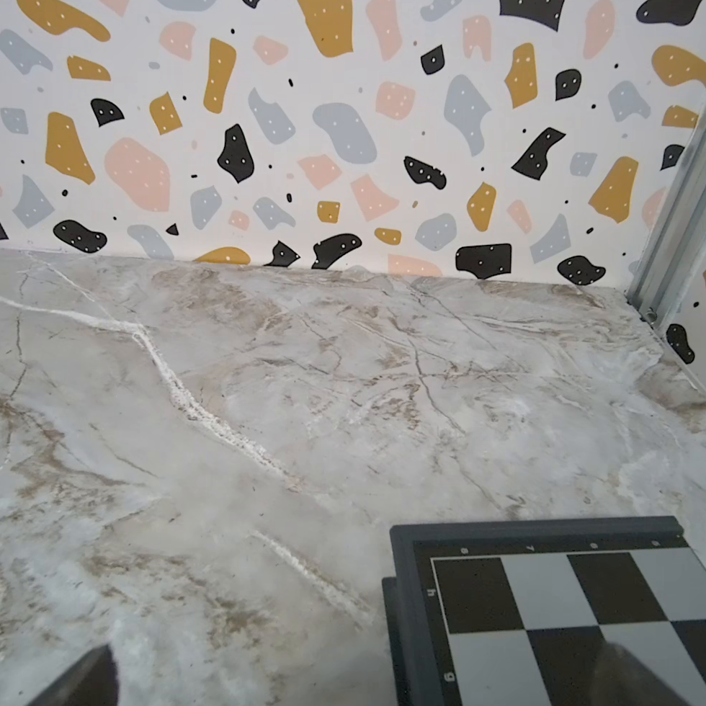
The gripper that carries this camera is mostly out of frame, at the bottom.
In the pointing direction, the distance still to close between the jaws and the black-and-white chequered board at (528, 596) is 6.6 cm.
For alignment with the black-and-white chequered board, the direction of travel is right.
